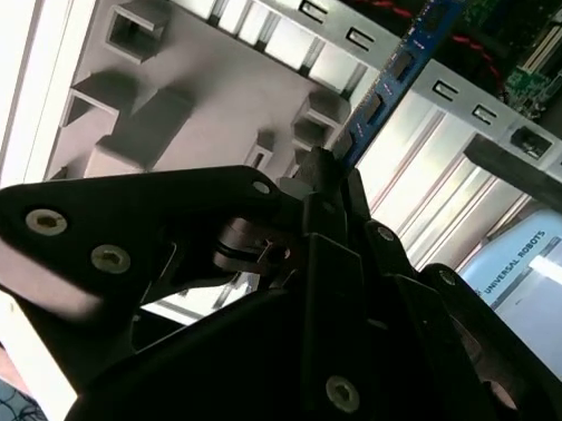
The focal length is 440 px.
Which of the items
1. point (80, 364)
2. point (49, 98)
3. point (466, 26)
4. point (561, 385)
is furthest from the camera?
point (49, 98)

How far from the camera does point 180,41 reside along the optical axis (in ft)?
1.117

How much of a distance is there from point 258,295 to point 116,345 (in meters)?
0.028

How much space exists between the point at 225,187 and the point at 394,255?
0.164ft

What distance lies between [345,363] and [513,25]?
293 millimetres

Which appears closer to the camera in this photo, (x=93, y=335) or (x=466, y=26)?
(x=93, y=335)

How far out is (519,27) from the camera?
0.274m

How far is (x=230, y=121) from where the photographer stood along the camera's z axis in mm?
370

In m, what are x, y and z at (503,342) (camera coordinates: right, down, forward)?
(0.055, 0.033, 0.107)

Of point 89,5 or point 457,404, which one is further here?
point 89,5

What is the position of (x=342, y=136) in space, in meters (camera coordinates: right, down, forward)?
(0.022, -0.027, 0.159)

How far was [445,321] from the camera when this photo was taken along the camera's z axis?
9.3cm

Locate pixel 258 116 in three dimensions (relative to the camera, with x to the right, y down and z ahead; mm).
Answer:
(-19, -78, 368)

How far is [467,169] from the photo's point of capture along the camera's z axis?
1.273ft

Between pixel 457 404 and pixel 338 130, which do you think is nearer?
pixel 457 404

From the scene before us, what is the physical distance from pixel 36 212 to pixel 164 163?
320mm

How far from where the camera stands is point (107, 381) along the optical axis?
0.061m

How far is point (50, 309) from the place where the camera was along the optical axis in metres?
0.072

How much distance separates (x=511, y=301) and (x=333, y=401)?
0.427 meters

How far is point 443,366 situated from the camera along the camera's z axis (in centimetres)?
8.0

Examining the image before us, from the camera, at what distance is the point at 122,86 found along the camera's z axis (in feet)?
1.178

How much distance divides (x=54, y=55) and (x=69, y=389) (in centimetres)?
35.6

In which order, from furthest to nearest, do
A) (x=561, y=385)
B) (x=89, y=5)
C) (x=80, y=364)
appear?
(x=89, y=5) → (x=561, y=385) → (x=80, y=364)
